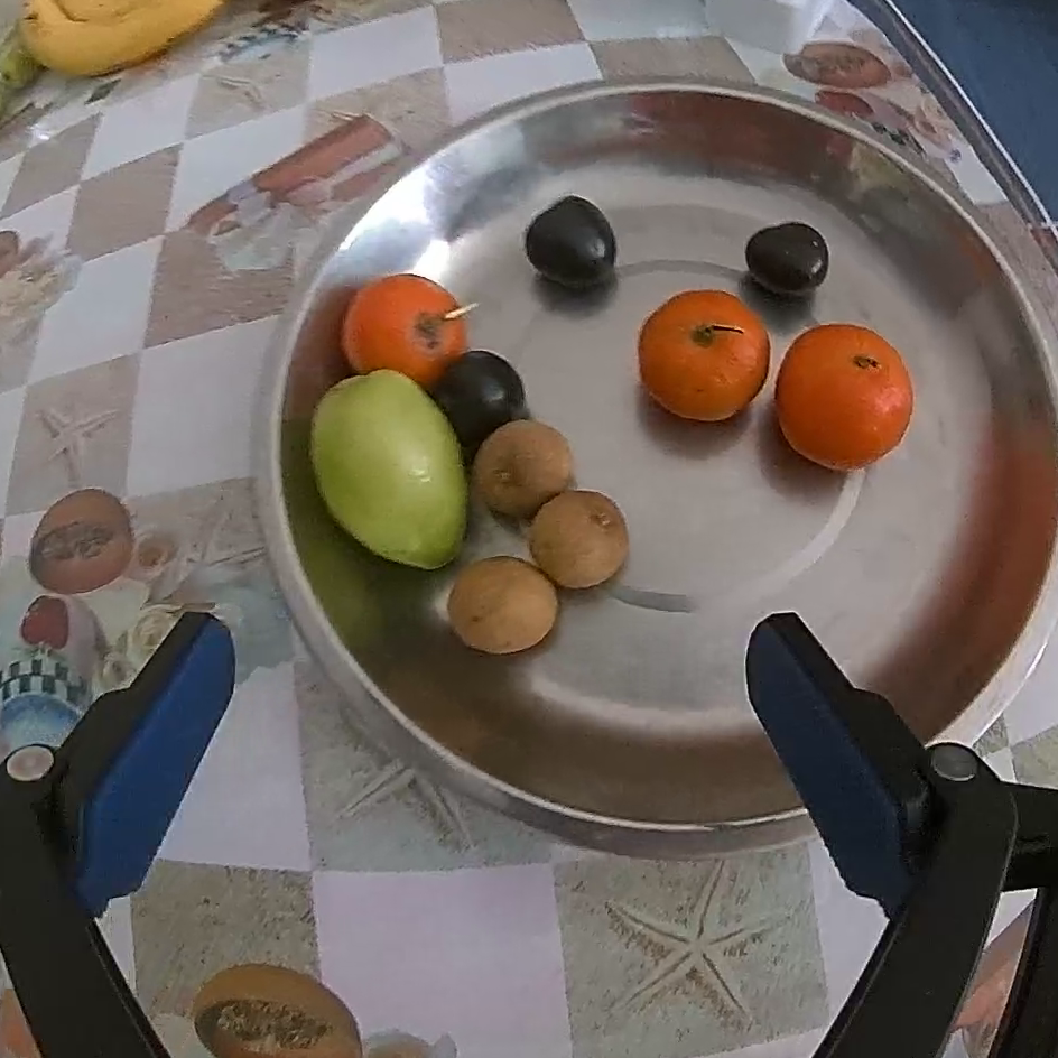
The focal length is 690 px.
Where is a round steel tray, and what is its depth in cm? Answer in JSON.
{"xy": [994, 559], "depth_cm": 14.7}
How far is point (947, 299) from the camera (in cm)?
18.1
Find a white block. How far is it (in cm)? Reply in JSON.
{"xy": [762, 9], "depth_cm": 24.5}
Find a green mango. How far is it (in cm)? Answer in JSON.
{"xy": [389, 470], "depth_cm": 16.5}
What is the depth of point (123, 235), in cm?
27.5
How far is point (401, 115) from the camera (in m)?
0.27
